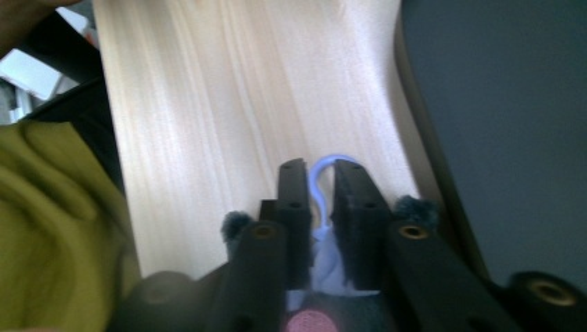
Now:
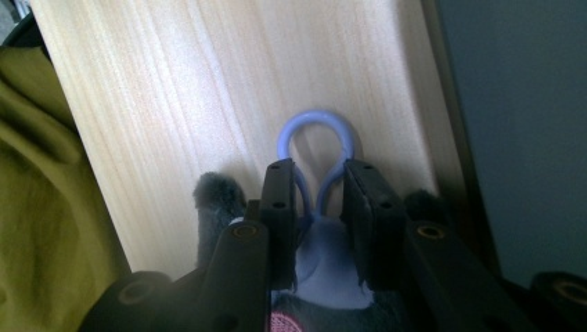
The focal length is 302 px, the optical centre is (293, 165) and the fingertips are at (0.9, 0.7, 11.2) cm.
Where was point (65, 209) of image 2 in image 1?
[65, 270]
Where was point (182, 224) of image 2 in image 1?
[210, 257]
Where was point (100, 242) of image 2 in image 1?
[101, 299]
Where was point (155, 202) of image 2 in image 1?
[186, 238]
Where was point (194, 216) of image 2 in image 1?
[222, 250]
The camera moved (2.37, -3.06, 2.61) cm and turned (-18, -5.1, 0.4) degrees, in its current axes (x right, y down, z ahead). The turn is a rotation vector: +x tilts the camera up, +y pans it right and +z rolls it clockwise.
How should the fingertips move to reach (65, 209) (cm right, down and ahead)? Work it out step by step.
Match in image 1: (65, 270)
Lens distortion: small
Without the rotation = (65, 270) rotated by (18, 5.1, -0.4) degrees = (116, 169)
Disparity in x = 116 - 65 = 51 px
Pixels from centre = 116 - 293 = -177 px
Depth = (focal length * move right - pixels from centre * move ahead) / disparity = (302 * 2.37 - (-177) * 2.61) / 51 = (715.74 - (-461.97)) / 51 = 1177.71 / 51 = 23.1 cm
Right of the camera ~ -17.6 cm
Down from the camera ~ 3.4 cm
From the fingertips = (right, down, depth) - fingertips = (-17.6, 3.4, 23.1) - (0.9, 0.7, 11.2) = (-18.5, 2.7, 11.9) cm
Between the fingers? no
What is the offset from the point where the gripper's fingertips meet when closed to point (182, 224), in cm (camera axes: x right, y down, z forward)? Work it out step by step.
Match in image 1: (210, 257)
Lens distortion: small
Without the rotation = (210, 257) rotated by (18, 5.1, -0.4) degrees = (242, 159)
Disparity in y = 159 - 224 = -65 px
Pixels from centre = 159 - 165 = -6 px
Depth = (focal length * move down - pixels from centre * move ahead) / disparity = (302 * (-3.06) - (-6) * 2.61) / (-65) = (-924.12 - (-15.66)) / (-65) = -908.46 / (-65) = 14.0 cm
Right of the camera = (x - centre x) * depth / focal length = (182 - 293) * 14.0 / 302 = -5.1 cm
Down from the camera = (y - centre y) * depth / focal length = (224 - 165) * 14.0 / 302 = 2.7 cm
From the fingertips = (right, down, depth) - fingertips = (-5.1, 2.7, 14.0) - (0.9, 0.7, 11.2) = (-6.0, 2.0, 2.8) cm
Between the fingers? no
